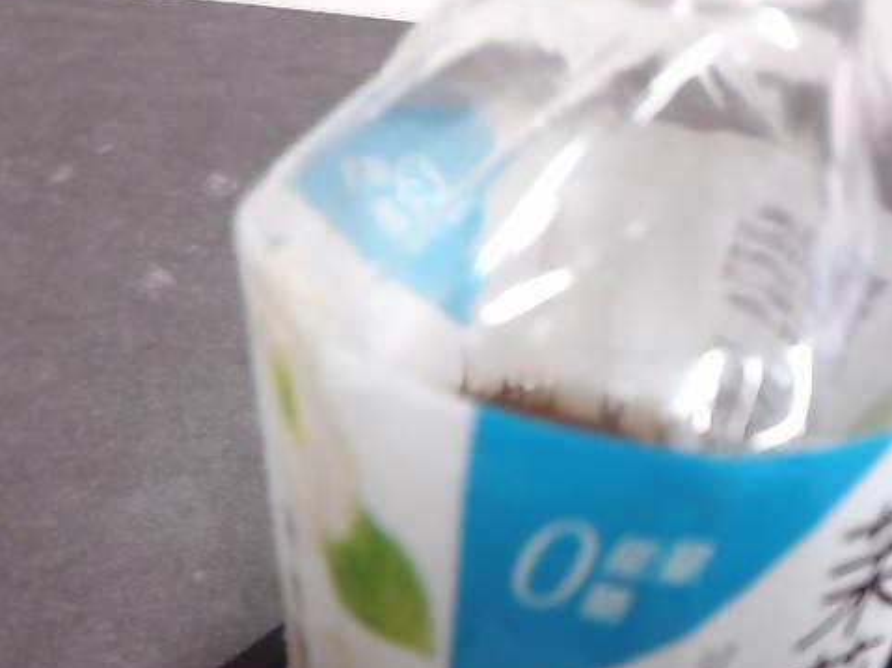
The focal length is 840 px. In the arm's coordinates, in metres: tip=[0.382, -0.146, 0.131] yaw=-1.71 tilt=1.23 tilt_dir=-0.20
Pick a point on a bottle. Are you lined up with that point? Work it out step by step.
Bottle: at (635, 363)
Where the gripper would land if lowered vertically: below the image
Error right in the image: about 0.027 m
Error up in the image: about 0.081 m
Image right, in the arm's axes = (cos(yaw), sin(yaw)) = (cos(-1.71), sin(-1.71)) = (-0.139, -0.990)
Image up, in the arm's axes = (-sin(yaw), cos(yaw)) = (0.990, -0.139)
Move = error right * image right + error up * image up = 0.027 * (-0.139, -0.990) + 0.081 * (0.990, -0.139) = (0.076, -0.038) m
Goal = tip + move = (0.382, -0.146) + (0.076, -0.038) = (0.458, -0.184) m
Length of the move = sqrt(0.076^2 + (-0.038)^2) = 0.085 m
Lined up (within 0.02 m)? 0.085 >= 0.02, so no
